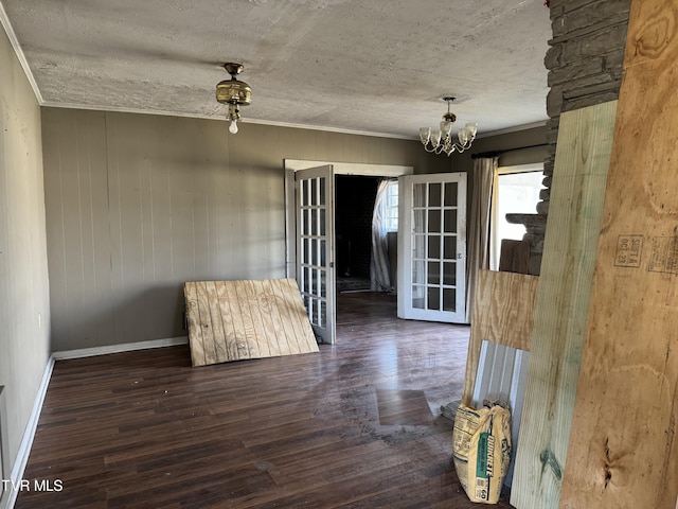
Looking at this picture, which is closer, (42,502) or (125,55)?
(42,502)

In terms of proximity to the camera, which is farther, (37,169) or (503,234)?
(503,234)

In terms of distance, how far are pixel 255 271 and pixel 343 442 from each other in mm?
3033

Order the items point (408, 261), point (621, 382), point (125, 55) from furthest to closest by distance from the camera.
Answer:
point (408, 261)
point (125, 55)
point (621, 382)

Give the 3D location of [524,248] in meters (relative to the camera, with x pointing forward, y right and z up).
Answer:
(2.41, 0.96, 0.03)

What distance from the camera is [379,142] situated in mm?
6316

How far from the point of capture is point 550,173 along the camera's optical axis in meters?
2.26

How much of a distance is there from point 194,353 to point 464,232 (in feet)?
11.8

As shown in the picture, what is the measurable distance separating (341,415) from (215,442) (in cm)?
86

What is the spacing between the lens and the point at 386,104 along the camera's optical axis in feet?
15.1

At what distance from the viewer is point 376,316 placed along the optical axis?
659 cm

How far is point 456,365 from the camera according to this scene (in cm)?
437

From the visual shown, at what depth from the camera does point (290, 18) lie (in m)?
2.57

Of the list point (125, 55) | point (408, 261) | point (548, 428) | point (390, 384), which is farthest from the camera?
point (408, 261)

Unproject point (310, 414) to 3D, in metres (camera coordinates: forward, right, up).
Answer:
(3.26, -0.20, -1.12)

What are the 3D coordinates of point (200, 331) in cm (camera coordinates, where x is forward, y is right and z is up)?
(463, -138, -76)

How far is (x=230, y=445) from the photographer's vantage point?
9.21ft

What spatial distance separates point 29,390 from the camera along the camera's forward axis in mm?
3041

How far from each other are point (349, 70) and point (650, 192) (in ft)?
7.95

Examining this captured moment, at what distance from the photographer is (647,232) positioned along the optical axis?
1645 mm

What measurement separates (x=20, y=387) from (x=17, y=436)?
31cm

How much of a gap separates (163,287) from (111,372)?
110 cm

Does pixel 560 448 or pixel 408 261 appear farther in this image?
pixel 408 261
